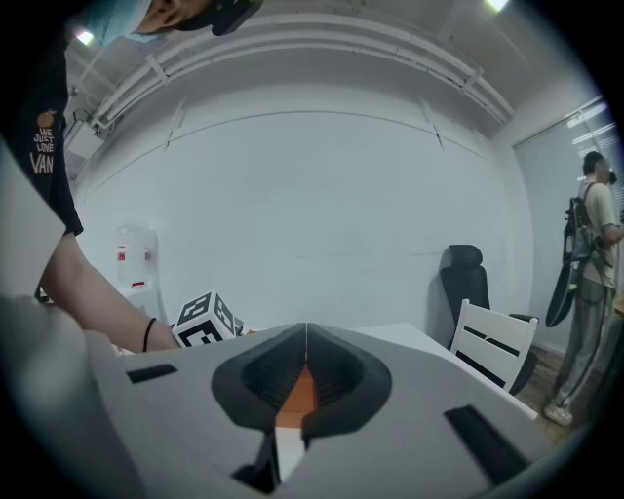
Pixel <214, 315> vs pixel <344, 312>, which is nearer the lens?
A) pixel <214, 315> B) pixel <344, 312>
A) pixel <214, 315>
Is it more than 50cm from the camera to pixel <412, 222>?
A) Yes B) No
A) Yes
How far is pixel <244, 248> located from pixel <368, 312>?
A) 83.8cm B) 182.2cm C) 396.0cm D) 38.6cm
A) 83.8cm
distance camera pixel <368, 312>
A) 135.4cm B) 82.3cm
B) 82.3cm
